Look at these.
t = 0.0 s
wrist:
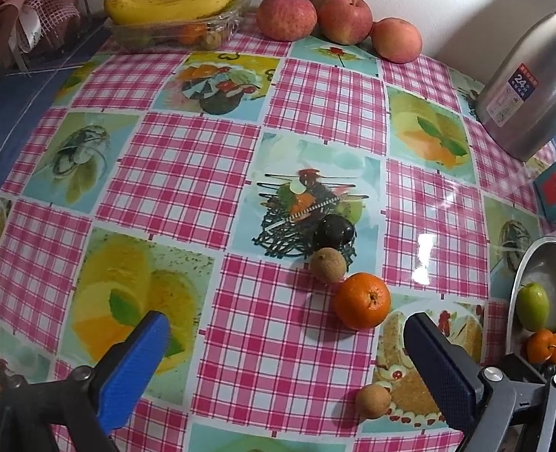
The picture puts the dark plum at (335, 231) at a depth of 20.3 cm.
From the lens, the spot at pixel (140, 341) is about 8.3 cm away.
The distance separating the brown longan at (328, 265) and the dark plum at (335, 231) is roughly 2.8 cm.
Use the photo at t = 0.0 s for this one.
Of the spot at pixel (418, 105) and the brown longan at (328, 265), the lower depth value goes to the brown longan at (328, 265).
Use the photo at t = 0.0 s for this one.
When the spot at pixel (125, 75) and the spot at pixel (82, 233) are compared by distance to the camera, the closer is the spot at pixel (82, 233).
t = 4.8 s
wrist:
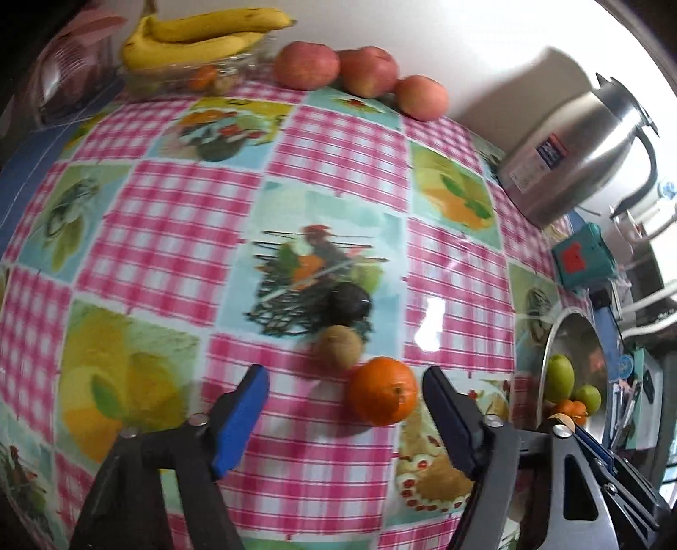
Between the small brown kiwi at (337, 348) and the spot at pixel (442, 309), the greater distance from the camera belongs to the spot at pixel (442, 309).
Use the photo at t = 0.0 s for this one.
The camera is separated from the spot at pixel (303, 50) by 31.7 cm.
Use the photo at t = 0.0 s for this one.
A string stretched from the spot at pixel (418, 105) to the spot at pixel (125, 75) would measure 36.1 cm.
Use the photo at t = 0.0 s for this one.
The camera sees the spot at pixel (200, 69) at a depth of 28.4 cm.
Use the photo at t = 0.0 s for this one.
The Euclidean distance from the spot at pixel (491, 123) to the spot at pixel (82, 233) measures 49.6 cm.
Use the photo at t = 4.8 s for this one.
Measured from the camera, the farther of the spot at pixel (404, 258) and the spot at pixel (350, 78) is the spot at pixel (350, 78).
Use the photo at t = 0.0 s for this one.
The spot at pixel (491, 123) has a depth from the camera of 28.9 cm.
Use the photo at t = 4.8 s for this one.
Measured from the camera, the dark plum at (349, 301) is 15.1 cm away.
